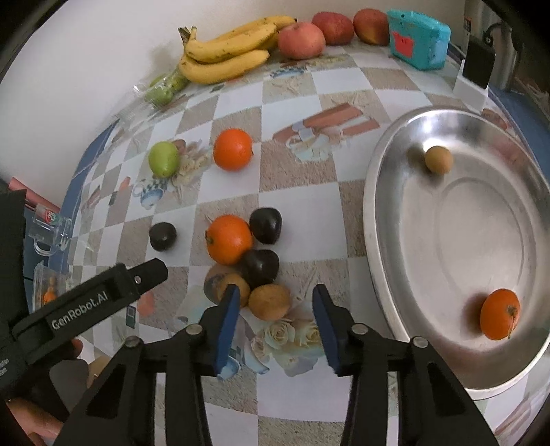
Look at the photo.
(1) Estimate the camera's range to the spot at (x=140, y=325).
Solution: The spot at (x=140, y=325) sits about 17.3 cm away.
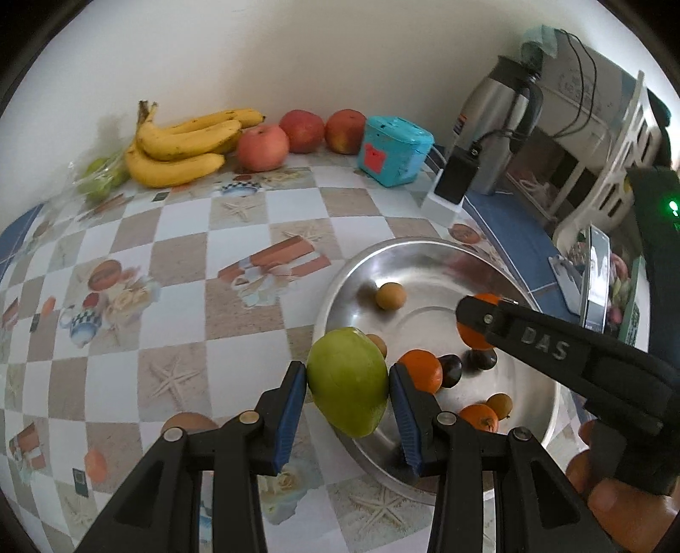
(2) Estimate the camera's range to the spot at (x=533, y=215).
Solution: The spot at (x=533, y=215) sits about 42.0 cm away.
